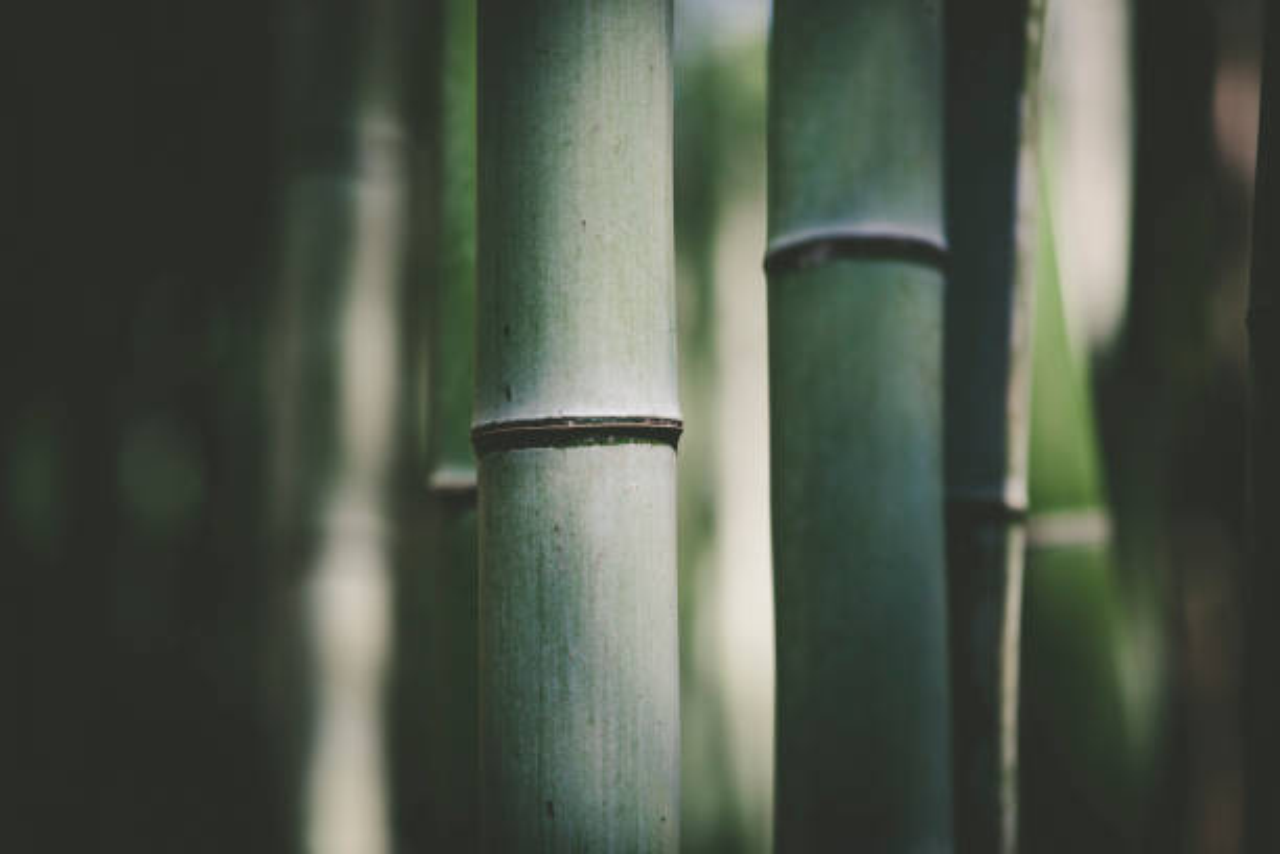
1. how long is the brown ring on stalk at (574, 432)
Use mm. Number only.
100
